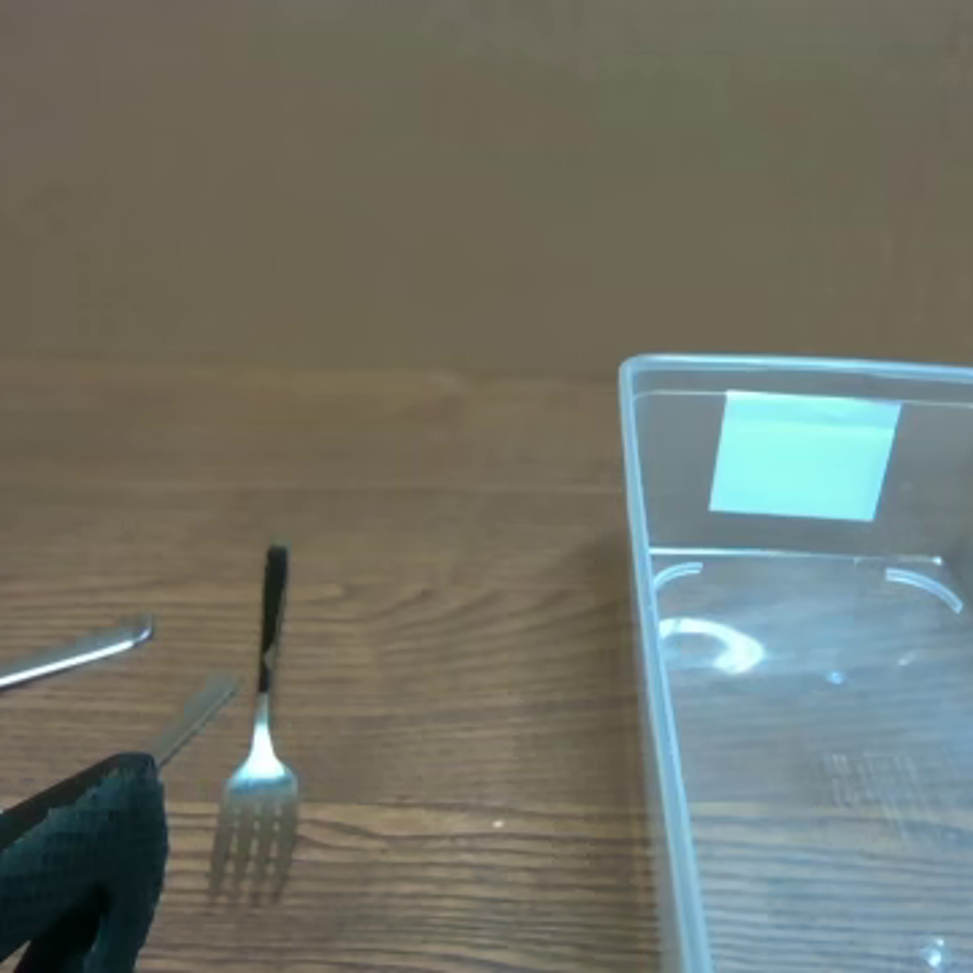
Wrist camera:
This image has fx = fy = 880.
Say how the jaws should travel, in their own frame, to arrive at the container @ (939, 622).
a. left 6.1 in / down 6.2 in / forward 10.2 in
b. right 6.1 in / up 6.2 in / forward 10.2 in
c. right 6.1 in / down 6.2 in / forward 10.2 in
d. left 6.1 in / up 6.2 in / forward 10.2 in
c

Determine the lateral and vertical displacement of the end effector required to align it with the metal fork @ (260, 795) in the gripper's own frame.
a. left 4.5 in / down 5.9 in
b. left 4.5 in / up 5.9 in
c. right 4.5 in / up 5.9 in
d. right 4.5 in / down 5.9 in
a

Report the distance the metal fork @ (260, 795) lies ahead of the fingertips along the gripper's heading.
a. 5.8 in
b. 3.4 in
a

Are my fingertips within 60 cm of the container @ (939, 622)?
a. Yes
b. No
a

